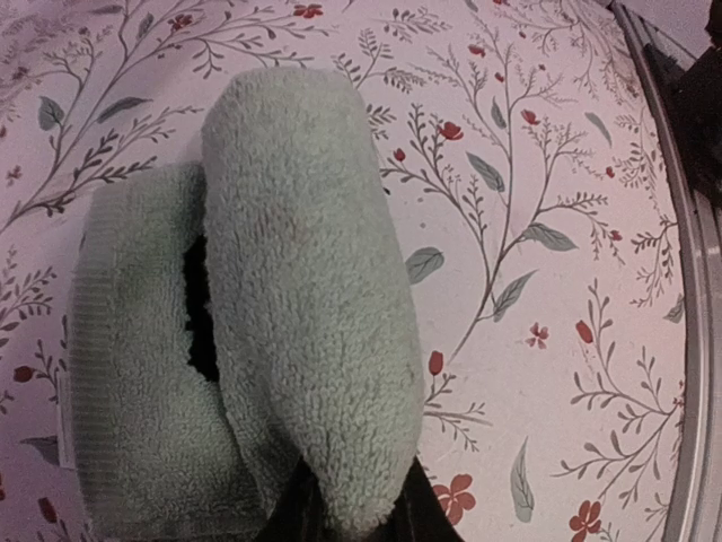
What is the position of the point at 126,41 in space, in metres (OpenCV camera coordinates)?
(-0.130, -0.126, 0.164)

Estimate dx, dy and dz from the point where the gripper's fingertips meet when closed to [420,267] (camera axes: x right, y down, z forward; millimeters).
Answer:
(22, -51, 46)

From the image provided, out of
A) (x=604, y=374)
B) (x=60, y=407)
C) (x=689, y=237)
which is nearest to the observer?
(x=60, y=407)

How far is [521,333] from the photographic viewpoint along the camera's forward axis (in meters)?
0.136

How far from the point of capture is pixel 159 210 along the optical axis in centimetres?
11.5

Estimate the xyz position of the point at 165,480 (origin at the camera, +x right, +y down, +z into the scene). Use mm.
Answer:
(-52, 58, 84)

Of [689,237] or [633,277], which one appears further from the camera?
[689,237]

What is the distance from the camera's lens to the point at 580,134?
0.623ft

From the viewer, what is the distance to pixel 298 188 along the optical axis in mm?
84

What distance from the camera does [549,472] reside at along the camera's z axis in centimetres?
11.7

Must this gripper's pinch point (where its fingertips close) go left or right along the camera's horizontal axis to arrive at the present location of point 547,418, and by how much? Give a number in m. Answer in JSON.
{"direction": "right", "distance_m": 0.071}

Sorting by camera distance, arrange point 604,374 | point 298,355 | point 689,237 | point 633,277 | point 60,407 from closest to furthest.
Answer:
point 298,355 → point 60,407 → point 604,374 → point 633,277 → point 689,237

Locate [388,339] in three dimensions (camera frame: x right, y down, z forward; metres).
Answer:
(0.006, 0.015, 0.080)

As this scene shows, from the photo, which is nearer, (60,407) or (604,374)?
(60,407)

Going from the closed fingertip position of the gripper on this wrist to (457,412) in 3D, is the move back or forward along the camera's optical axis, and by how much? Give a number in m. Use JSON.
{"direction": "forward", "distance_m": 0.028}

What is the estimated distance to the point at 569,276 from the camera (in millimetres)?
150

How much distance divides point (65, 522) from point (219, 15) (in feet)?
0.826

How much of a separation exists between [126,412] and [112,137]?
0.119 meters

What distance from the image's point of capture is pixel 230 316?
85 mm

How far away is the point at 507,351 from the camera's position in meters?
0.132

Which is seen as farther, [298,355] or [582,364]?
[582,364]

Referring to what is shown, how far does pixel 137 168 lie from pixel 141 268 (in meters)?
0.054

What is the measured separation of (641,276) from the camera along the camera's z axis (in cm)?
15.9

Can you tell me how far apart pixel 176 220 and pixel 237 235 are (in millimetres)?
45

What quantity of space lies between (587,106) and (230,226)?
9.18 inches

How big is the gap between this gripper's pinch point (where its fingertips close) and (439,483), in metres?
0.037

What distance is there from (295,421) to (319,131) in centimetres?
6.8
